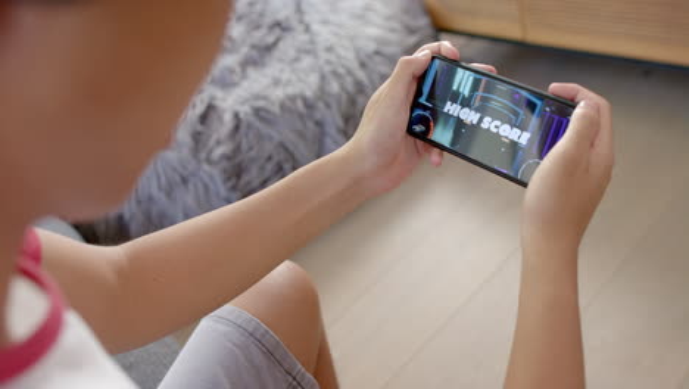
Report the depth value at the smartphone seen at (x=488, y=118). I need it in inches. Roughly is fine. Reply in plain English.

Depth: 39 inches.

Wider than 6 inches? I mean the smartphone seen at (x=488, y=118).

No.

